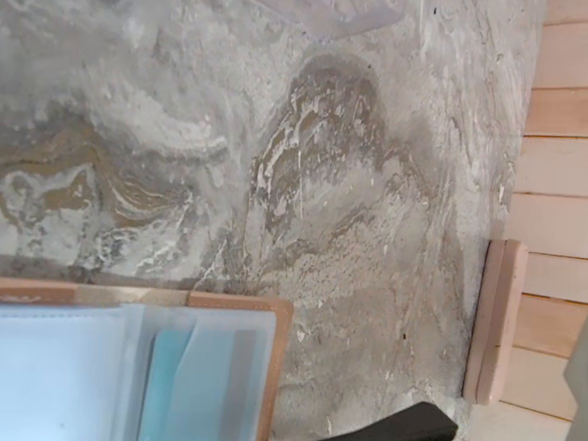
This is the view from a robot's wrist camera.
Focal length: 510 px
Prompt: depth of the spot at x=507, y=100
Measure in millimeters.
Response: About 524 millimeters

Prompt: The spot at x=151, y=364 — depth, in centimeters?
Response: About 13.8 centimeters

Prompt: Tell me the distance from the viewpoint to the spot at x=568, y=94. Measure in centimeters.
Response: About 67.5 centimeters

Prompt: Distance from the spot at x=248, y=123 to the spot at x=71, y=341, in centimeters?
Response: About 9.4 centimeters

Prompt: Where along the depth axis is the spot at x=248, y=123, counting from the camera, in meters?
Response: About 0.178 meters

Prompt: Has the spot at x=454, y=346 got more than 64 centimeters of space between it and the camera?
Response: No

